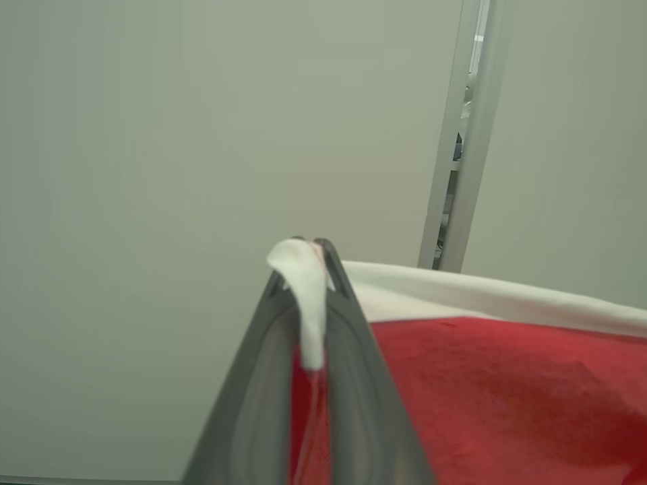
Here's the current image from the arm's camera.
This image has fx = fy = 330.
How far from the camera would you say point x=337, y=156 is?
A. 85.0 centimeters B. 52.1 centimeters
B.
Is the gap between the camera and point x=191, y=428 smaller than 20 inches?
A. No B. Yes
A.
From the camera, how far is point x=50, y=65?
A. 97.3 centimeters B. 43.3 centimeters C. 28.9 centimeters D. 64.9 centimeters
B.
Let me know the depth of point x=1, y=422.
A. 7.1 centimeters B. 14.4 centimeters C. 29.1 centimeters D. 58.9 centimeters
D.
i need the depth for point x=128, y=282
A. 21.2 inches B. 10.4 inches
A.
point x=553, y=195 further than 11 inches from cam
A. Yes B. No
A.
